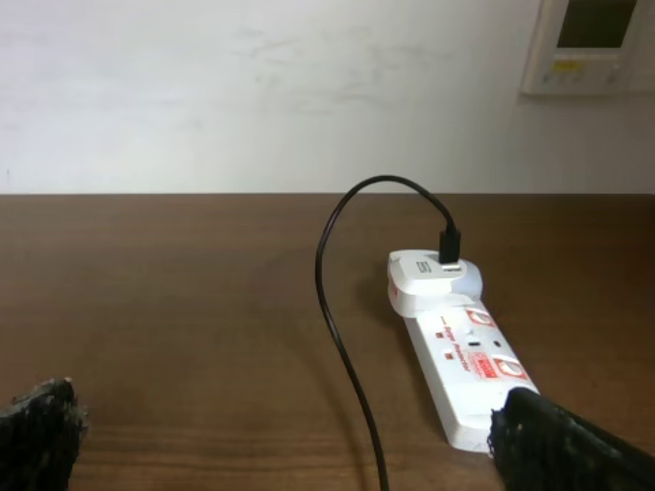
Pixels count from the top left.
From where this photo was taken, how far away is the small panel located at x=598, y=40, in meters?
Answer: 0.565
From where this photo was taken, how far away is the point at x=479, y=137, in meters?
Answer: 0.622
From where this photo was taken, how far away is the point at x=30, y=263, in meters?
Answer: 0.443
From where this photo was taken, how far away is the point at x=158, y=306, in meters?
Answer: 0.394
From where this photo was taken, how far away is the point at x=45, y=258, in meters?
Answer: 0.452
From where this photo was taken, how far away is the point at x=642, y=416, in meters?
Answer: 0.322
